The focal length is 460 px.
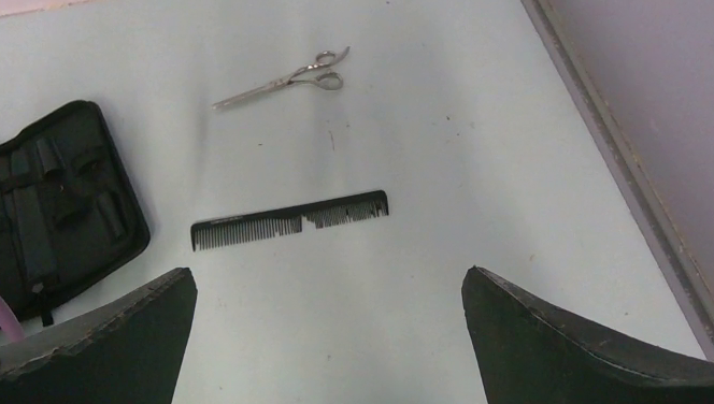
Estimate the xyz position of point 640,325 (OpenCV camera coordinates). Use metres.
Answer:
(0.216, 0.095, 0.360)

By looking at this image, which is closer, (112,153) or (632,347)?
(632,347)

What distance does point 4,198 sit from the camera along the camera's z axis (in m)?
0.442

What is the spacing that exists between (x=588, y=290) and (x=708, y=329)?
88 millimetres

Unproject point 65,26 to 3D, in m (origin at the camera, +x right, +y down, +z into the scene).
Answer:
(-0.388, -0.233, 0.598)

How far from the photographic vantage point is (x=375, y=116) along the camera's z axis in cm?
48.1

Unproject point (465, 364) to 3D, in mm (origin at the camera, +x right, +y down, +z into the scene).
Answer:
(81, 124, 350)

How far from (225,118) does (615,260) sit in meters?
0.393

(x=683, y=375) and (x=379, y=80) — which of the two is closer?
(x=683, y=375)

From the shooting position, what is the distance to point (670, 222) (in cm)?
40.9

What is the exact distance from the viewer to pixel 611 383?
73 millimetres

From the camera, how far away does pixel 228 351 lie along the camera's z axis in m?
0.362

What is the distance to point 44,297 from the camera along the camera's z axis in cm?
38.3

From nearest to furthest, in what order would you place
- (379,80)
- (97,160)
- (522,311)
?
(522,311) < (97,160) < (379,80)

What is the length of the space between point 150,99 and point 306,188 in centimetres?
22.6

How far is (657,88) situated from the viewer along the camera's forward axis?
0.429 metres

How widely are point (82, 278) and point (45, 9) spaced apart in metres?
0.447

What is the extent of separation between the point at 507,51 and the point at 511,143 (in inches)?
5.03

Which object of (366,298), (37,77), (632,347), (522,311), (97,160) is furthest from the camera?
(37,77)

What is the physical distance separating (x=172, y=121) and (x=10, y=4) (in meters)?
0.360

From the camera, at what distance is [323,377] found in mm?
349

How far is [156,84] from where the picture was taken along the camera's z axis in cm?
52.7

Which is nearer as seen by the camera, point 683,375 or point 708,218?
point 683,375
